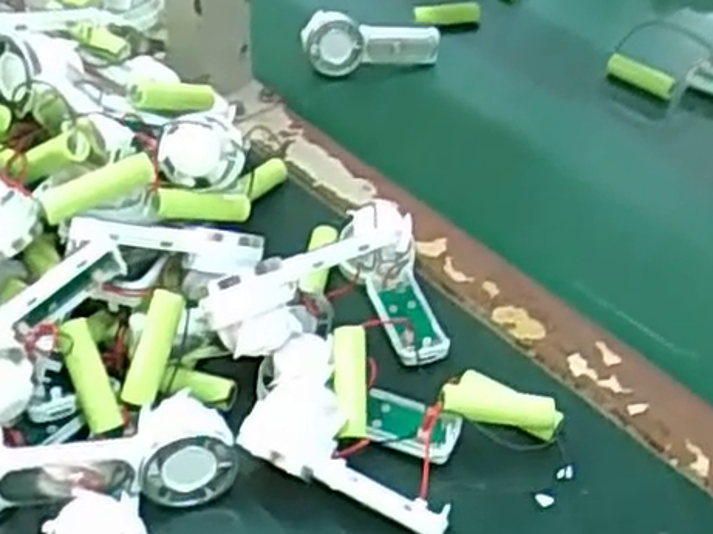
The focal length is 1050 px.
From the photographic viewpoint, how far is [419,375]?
50.7 centimetres

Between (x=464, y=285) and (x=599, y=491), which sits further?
(x=464, y=285)

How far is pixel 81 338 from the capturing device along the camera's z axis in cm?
46.4

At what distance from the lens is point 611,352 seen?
0.520 metres

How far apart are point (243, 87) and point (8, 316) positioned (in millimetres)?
290

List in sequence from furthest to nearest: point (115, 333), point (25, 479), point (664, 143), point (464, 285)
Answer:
point (664, 143), point (464, 285), point (115, 333), point (25, 479)

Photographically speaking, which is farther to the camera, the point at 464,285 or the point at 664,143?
the point at 664,143

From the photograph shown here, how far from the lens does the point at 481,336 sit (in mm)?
531

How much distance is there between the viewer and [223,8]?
26.43 inches

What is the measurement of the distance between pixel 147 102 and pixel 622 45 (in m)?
0.356

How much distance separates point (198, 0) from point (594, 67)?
0.278 m

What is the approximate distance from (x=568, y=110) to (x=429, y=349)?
0.269 metres

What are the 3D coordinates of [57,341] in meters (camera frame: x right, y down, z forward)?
(-0.127, 0.032, 0.460)

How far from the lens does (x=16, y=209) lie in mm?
472

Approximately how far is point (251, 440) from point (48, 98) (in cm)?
19.9

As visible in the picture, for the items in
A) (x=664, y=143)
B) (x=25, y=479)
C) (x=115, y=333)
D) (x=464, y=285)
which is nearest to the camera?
(x=25, y=479)

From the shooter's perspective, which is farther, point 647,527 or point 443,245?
point 443,245

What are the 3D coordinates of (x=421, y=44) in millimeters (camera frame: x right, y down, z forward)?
(46, -158, 743)

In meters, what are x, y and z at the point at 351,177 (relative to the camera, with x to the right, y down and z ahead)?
(-0.003, -0.053, 0.621)

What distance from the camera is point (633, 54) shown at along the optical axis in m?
0.735

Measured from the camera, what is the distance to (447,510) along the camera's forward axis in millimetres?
433

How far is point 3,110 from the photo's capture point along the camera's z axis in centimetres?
52.1
